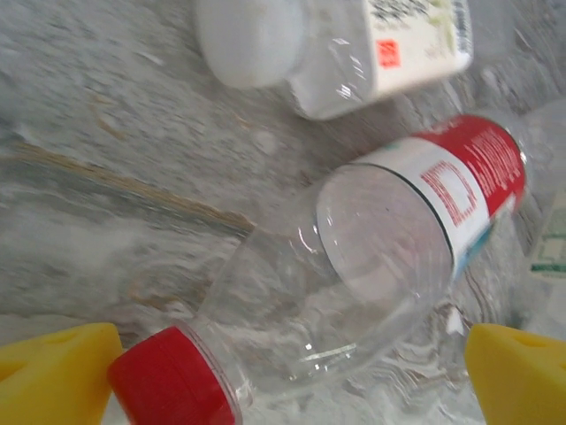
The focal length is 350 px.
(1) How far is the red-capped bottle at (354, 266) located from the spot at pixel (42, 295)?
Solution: Roughly 0.09 m in a straight line.
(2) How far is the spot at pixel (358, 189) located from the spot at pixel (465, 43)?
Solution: Roughly 0.11 m in a straight line.
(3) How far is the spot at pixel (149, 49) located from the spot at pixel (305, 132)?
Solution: Roughly 0.07 m in a straight line.
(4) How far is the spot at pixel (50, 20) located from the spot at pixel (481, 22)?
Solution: Roughly 0.34 m in a straight line.
